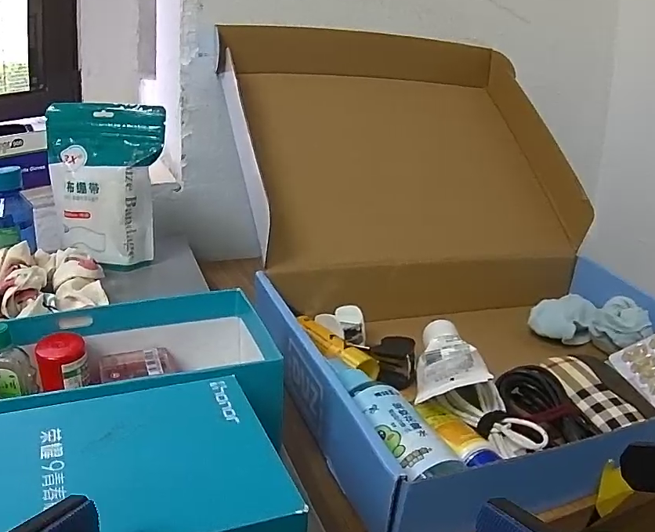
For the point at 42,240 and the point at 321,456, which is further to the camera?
the point at 42,240

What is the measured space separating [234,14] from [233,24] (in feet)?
0.037

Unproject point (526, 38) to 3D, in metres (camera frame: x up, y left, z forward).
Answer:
(0.293, -0.249, 0.672)

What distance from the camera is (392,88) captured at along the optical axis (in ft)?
2.029

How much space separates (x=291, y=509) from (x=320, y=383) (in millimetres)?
145

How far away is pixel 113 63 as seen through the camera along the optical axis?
4.033 ft

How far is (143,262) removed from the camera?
0.499m

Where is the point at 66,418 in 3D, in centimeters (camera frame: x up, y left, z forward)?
(-5.7, 10.2, 20.8)

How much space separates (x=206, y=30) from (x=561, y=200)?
394mm

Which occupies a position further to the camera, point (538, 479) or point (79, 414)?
point (538, 479)

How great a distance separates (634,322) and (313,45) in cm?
40.4

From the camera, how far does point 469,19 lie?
639mm

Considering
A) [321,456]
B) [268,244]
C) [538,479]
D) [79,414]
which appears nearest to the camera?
[79,414]

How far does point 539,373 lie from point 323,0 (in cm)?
42.9

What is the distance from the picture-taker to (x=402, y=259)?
488 millimetres

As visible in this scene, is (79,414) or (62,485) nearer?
(62,485)

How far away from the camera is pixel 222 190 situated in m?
0.611

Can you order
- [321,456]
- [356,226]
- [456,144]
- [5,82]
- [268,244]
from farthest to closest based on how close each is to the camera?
[5,82]
[456,144]
[356,226]
[268,244]
[321,456]

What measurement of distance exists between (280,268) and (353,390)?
14.9cm

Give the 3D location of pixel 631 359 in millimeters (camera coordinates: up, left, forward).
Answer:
(-64, -237, 407)

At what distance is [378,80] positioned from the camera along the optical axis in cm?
62.0

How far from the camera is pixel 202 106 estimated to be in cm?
57.4

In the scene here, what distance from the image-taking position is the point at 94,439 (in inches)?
7.82
